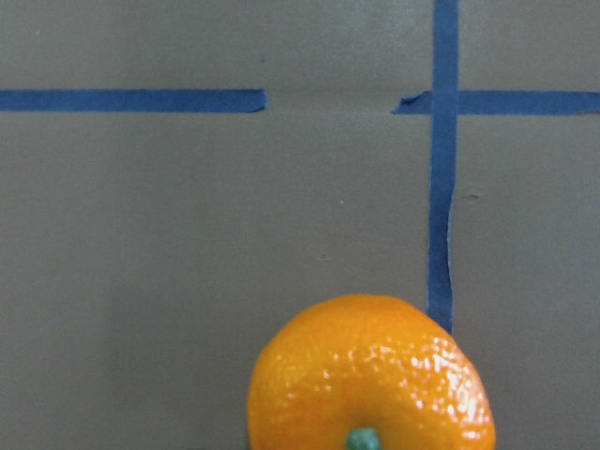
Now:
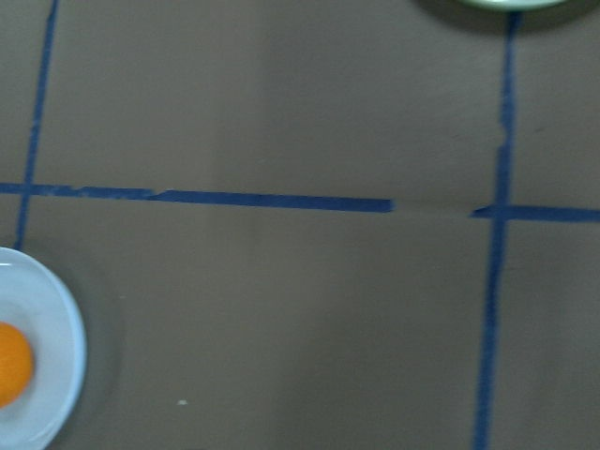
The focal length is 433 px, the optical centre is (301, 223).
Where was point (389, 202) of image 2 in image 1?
[260, 93]
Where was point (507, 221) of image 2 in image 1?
[458, 117]
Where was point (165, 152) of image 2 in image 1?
out of view
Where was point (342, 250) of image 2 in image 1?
[182, 181]
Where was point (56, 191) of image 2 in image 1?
out of view
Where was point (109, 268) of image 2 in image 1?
out of view
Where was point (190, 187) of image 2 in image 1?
out of view
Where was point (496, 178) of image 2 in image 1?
[437, 46]
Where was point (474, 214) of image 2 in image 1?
[402, 107]
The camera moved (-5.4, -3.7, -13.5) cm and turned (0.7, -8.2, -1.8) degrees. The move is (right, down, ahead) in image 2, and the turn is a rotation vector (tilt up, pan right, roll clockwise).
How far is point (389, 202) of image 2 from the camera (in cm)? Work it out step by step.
Match in image 1: (260, 93)
Lens distortion: small
Corrected for the turn = (260, 93) rotated by (-0.7, 8.2, 1.8) degrees = (326, 99)
Parallax in y = 99 - 202 = -103 px
Pixels from centre = 99 - 223 = -124 px
Depth = (focal length * move down - pixels from centre * move ahead) / parallax = (433 * (-3.7) - (-124) * (-13.5)) / (-103) = (-1602.1 - 1674) / (-103) = -3276.1 / (-103) = 31.8 cm
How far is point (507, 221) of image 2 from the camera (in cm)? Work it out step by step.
Match in image 1: (458, 117)
Lens distortion: small
Corrected for the turn = (458, 117) rotated by (-0.7, 8.2, 1.8) degrees = (535, 122)
Parallax in y = 122 - 221 = -99 px
Pixels from centre = 122 - 223 = -101 px
Depth = (focal length * move down - pixels from centre * move ahead) / parallax = (433 * (-3.7) - (-101) * (-13.5)) / (-99) = (-1602.1 - 1363.5) / (-99) = -2965.6 / (-99) = 30.0 cm
